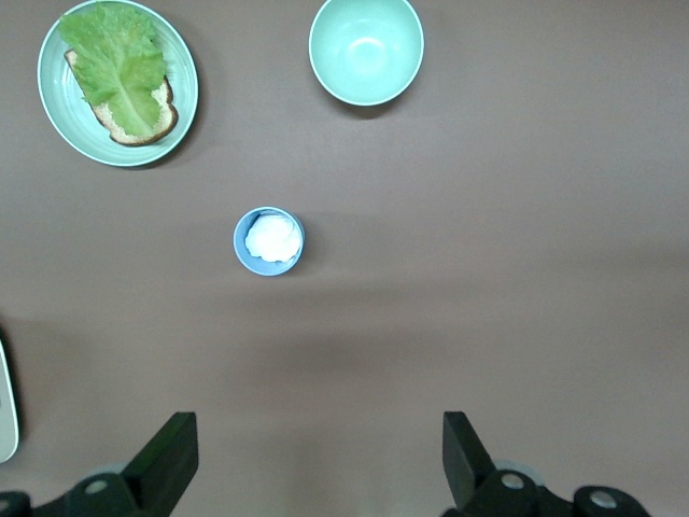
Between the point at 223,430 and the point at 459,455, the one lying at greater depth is the point at 223,430.
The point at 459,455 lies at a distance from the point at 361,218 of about 460 mm.
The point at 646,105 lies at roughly 543 mm from the camera.
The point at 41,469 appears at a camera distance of 639 mm.
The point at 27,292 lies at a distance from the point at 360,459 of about 543 mm.
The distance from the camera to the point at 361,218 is 571 mm.
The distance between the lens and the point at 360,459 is 634 mm.
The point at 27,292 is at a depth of 590 mm.
